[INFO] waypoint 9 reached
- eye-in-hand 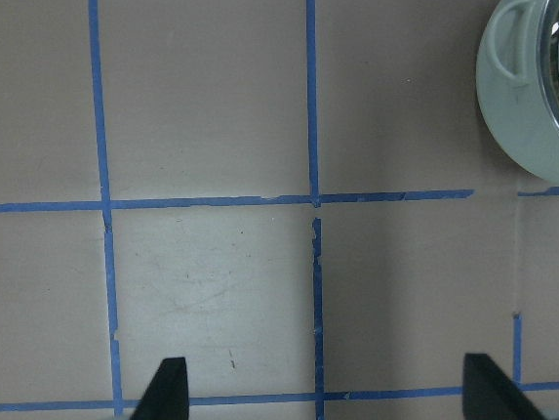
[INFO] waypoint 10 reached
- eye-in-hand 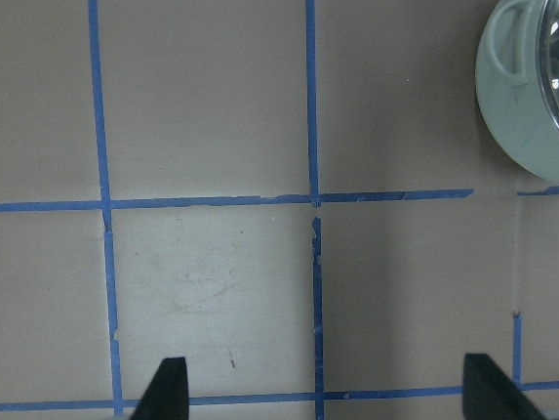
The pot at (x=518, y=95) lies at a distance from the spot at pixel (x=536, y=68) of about 4.1 centimeters.
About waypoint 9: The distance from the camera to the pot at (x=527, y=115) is 40.9 centimeters.
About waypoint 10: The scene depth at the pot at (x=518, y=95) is 41.4 centimeters.
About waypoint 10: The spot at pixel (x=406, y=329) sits 53.8 centimeters from the camera.
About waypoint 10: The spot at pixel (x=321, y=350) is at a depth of 54.0 centimeters.
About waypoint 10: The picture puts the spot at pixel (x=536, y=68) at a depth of 37.5 centimeters.
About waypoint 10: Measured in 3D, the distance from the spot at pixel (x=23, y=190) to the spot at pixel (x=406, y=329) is 47.2 centimeters.
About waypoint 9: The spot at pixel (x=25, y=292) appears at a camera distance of 53.0 centimeters.
